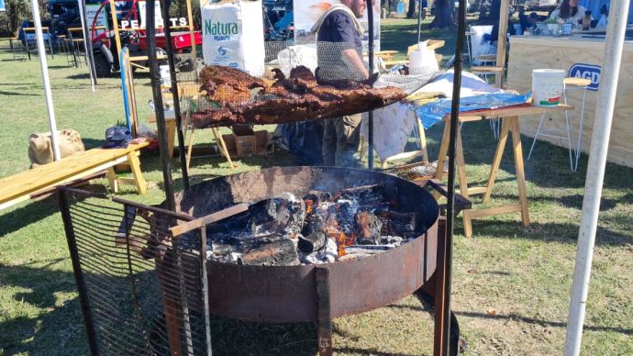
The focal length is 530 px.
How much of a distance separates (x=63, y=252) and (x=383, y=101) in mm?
3334

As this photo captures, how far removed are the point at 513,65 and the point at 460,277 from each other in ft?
16.9

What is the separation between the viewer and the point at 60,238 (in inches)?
199

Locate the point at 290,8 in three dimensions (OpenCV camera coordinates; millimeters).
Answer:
(-1141, -7360, 22968)

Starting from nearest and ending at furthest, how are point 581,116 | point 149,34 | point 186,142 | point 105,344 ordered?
point 149,34, point 105,344, point 581,116, point 186,142

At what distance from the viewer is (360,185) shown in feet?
13.2

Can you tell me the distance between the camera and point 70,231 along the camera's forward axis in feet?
8.15

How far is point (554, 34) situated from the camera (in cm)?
789

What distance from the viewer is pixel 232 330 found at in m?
3.71

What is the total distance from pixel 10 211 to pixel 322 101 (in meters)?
4.49

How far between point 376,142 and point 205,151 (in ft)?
9.45

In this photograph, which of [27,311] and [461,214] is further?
[461,214]

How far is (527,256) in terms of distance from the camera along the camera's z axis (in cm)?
448

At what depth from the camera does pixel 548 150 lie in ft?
24.4

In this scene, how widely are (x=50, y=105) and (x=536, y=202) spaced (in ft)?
17.2

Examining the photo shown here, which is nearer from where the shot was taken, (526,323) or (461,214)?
(526,323)

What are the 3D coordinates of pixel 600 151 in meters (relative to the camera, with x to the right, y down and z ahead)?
(1.12, -0.10, 2.11)

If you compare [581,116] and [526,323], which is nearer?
[526,323]

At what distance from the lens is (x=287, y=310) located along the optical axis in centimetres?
247

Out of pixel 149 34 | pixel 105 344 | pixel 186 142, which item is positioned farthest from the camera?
pixel 186 142

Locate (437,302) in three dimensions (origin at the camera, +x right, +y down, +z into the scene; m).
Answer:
(0.70, 0.73, 3.10)

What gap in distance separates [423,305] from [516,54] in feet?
18.4

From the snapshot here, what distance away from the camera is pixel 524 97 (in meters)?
4.91
